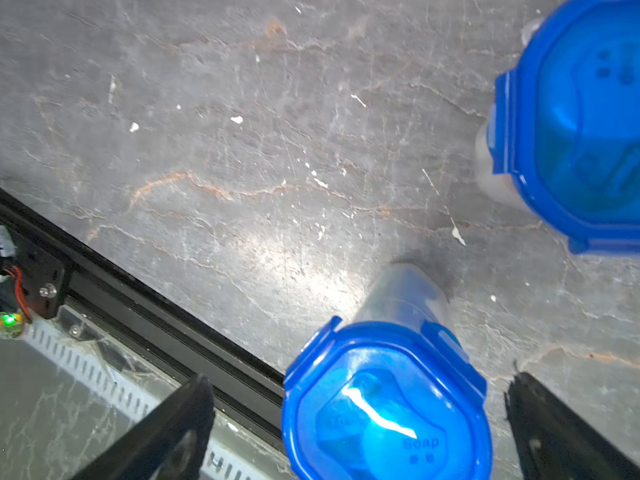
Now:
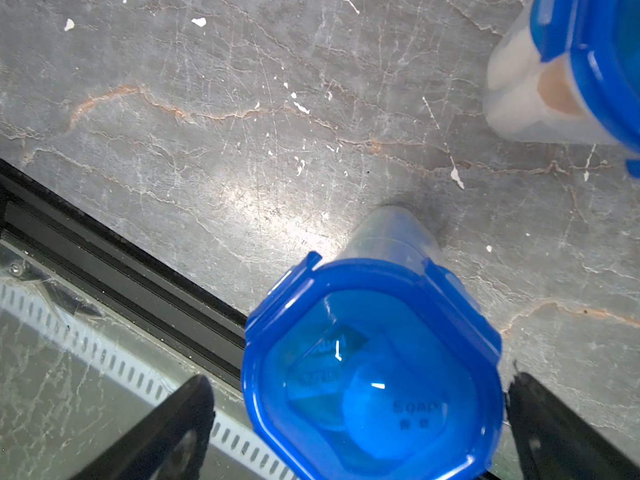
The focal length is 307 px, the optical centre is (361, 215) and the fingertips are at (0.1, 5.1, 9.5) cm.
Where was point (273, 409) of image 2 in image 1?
[307, 450]
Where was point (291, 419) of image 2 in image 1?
[322, 459]
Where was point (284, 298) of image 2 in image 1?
[313, 356]
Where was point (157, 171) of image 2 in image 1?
[199, 240]
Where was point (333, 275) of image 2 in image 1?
[351, 335]
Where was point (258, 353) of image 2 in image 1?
[293, 401]
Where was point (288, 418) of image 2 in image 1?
[319, 457]
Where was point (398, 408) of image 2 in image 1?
[407, 446]
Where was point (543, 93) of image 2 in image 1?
[505, 185]
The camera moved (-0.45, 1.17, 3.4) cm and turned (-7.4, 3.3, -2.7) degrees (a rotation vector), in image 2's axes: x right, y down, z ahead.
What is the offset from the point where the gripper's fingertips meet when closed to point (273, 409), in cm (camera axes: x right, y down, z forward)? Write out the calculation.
In image 1: (307, 450)
Lens distortion: small, but non-square pixels can throw off triangulation
Estimated depth ≈ 9.3 cm
Right of the camera ≈ -2.7 cm
Down from the camera ≈ 5.5 cm
Offset = (right, down, depth) − fingertips = (-2.7, 5.5, 9.3) − (0.1, 5.1, 9.5) = (-2.8, 0.4, -0.2) cm
Between the fingers? maybe
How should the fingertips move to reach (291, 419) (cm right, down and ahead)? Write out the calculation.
In image 1: (322, 459)
Lens distortion: small, but non-square pixels can throw off triangulation
Estimated depth ≈ 9.4 cm
Right of the camera ≈ -2.1 cm
Down from the camera ≈ 5.9 cm
Offset = (right, down, depth) − fingertips = (-2.1, 5.9, 9.4) − (0.1, 5.1, 9.5) = (-2.2, 0.8, -0.1) cm
Between the fingers? maybe
